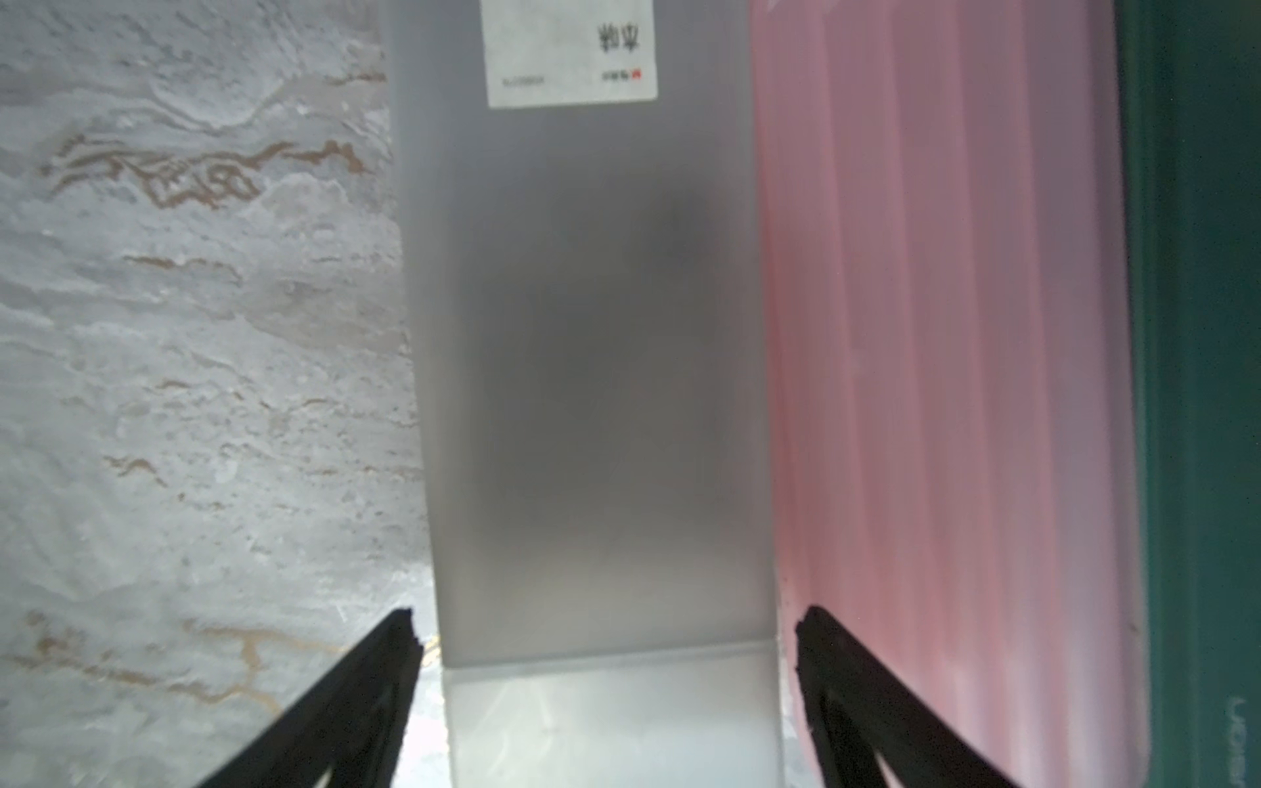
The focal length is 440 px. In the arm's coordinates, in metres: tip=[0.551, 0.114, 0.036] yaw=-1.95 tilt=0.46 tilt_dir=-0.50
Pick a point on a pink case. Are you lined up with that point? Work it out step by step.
Pink case: pixel (941, 342)
Going straight down, the gripper lands at: (611, 600)
Error right in the picture ≈ 0.083 m
Error up in the picture ≈ 0.061 m
Picture right, in the arm's axes = (cos(yaw), sin(yaw)) = (cos(-1.95), sin(-1.95)) = (-0.370, -0.929)
Picture up, in the arm's axes = (-sin(yaw), cos(yaw)) = (0.929, -0.370)
Move = error right × picture right + error up × picture up = 0.083 × (-0.370, -0.929) + 0.061 × (0.929, -0.370) = (0.026, -0.100) m
Goal = tip + move = (0.551, 0.114) + (0.026, -0.100) = (0.577, 0.014) m
Length of the move = √(0.026² + (-0.100)²) = 0.103 m
Lined up (within 0.02 m)? 0.103 ≥ 0.02, so no
